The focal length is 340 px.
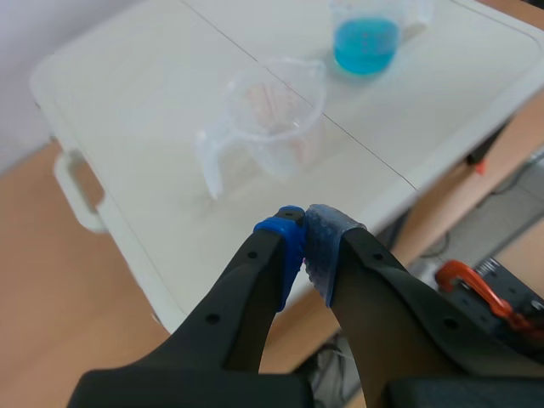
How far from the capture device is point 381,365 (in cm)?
8.2

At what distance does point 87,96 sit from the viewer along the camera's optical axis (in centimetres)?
45.9

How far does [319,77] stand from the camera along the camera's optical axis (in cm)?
41.6

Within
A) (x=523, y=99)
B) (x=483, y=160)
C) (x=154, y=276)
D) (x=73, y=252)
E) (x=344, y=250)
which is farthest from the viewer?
(x=73, y=252)

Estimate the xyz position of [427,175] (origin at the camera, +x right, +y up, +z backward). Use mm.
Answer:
(157, 36, -341)

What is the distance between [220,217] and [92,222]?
15.4 cm

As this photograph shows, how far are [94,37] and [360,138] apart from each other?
0.450 metres

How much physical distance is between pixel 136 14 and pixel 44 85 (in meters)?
0.181

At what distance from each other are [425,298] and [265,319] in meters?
0.043

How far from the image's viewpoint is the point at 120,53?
0.493m

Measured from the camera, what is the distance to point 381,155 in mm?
357

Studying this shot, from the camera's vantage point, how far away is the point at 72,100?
1.502 ft

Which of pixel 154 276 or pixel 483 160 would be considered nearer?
pixel 154 276

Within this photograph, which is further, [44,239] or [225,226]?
[44,239]

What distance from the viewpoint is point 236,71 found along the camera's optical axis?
1.447 feet

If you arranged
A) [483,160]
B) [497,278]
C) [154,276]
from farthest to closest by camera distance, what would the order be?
[483,160] > [497,278] > [154,276]

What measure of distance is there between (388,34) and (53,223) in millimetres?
672

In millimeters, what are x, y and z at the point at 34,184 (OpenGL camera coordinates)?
(-515, 55, -708)

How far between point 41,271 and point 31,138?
1.048ft

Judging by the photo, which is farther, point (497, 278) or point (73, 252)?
point (73, 252)

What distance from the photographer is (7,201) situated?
0.696 metres

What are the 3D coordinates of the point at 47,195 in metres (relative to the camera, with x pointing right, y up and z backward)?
(-0.475, 0.032, -0.690)

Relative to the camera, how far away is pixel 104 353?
530 mm
